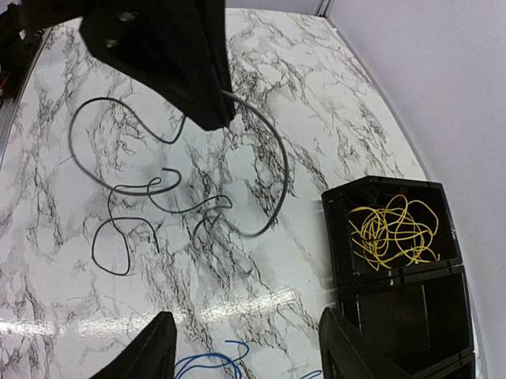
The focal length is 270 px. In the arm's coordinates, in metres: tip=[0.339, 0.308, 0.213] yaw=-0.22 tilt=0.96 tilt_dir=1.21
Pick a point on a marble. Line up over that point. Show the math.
Marble: at (258, 291)
Going straight down, the gripper lands at: (210, 323)
Error right in the image ≈ 0.054 m
Error up in the image ≈ 0.037 m
Image right, in the arm's axes = (cos(yaw), sin(yaw)) = (cos(-0.22), sin(-0.22)) = (0.976, -0.218)
Image up, in the arm's axes = (-sin(yaw), cos(yaw)) = (0.218, 0.976)
Move = error right · image right + error up · image up = 0.054 · (0.976, -0.218) + 0.037 · (0.218, 0.976) = (0.061, 0.024) m
Goal = tip + move = (0.339, 0.308) + (0.061, 0.024) = (0.400, 0.332) m
Length of the move = √(0.061² + 0.024²) = 0.066 m
Lined up already (within 0.02 m)? 0.066 ≥ 0.02, so no
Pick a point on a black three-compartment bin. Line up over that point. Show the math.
Black three-compartment bin: at (408, 312)
Going straight down, the gripper lands at: (210, 323)
Error right in the image ≈ 0.268 m
Error up in the image ≈ -0.009 m (measured in the arm's xy plane; from this camera angle, the point appears above the landing spot)
Image right, in the arm's axes = (cos(yaw), sin(yaw)) = (cos(-0.22), sin(-0.22)) = (0.976, -0.218)
Image up, in the arm's axes = (-sin(yaw), cos(yaw)) = (0.218, 0.976)
Move = error right · image right + error up · image up = 0.268 · (0.976, -0.218) + (-0.009) · (0.218, 0.976) = (0.260, -0.067) m
Goal = tip + move = (0.339, 0.308) + (0.260, -0.067) = (0.599, 0.241) m
Length of the move = √(0.260² + (-0.067)²) = 0.268 m
Lined up already (within 0.02 m)? 0.268 ≥ 0.02, so no
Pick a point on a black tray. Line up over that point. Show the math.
Black tray: at (350, 268)
Going straight down, the gripper lands at: (210, 323)
Error right in the image ≈ 0.149 m
Error up in the image ≈ 0.053 m
Image right, in the arm's axes = (cos(yaw), sin(yaw)) = (cos(-0.22), sin(-0.22)) = (0.976, -0.218)
Image up, in the arm's axes = (-sin(yaw), cos(yaw)) = (0.218, 0.976)
Move = error right · image right + error up · image up = 0.149 · (0.976, -0.218) + 0.053 · (0.218, 0.976) = (0.157, 0.019) m
Goal = tip + move = (0.339, 0.308) + (0.157, 0.019) = (0.496, 0.327) m
Length of the move = √(0.157² + 0.019²) = 0.158 m
Lined up already (within 0.02 m)? 0.158 ≥ 0.02, so no
